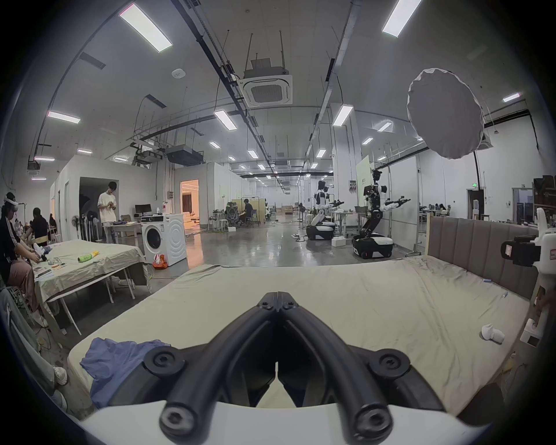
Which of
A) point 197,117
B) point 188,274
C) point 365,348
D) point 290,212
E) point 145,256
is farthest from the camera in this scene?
point 290,212

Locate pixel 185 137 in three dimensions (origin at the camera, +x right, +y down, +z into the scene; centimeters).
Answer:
(-449.1, -419.2, 649.9)

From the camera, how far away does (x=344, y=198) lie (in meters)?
5.992

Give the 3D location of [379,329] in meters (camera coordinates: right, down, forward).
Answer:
(0.349, 0.367, 0.420)

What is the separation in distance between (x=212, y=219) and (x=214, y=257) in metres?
4.080

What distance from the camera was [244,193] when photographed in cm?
835.4

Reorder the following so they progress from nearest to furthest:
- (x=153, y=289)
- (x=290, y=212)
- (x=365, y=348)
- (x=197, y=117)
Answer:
(x=365, y=348)
(x=153, y=289)
(x=197, y=117)
(x=290, y=212)

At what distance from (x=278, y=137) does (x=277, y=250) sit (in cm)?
690.6

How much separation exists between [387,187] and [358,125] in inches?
206.67

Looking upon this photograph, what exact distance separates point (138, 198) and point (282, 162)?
716.2cm

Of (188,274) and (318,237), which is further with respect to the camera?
(318,237)

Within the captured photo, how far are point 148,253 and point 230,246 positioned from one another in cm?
199.2

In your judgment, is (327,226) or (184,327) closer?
(184,327)

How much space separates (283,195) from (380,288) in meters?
7.522

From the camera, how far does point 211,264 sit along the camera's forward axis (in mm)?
2641

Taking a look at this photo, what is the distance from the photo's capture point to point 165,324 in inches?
17.93

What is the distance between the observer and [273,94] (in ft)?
8.951

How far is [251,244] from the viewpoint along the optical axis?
4.043 m

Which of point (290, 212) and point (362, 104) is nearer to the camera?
point (362, 104)

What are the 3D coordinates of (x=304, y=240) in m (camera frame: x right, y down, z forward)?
(0.694, 0.446, 4.310)

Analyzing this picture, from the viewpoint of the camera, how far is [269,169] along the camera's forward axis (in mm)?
8384

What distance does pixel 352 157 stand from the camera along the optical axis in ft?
19.057

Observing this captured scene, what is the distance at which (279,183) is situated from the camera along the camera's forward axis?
26.140ft
